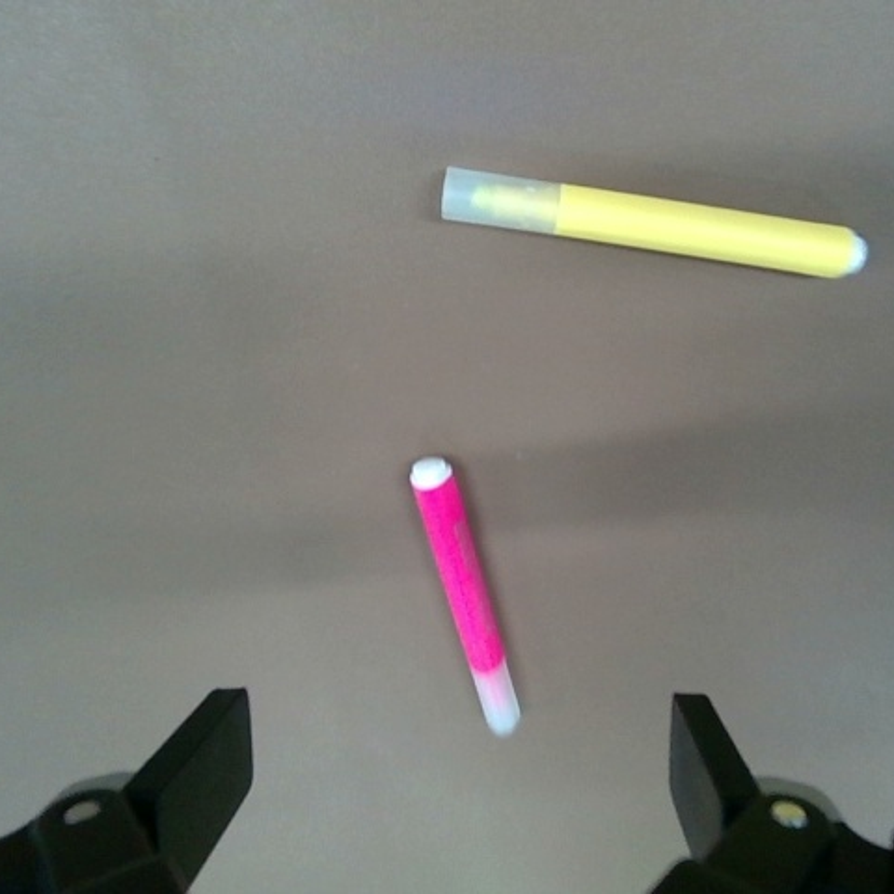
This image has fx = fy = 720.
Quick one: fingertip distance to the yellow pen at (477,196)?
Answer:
about 0.147 m
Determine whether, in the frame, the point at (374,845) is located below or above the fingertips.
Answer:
below
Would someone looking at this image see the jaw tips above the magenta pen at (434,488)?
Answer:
no
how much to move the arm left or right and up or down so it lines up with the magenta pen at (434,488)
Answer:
left 0.017 m, then up 0.035 m
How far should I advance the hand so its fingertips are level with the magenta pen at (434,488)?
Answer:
about 0.098 m
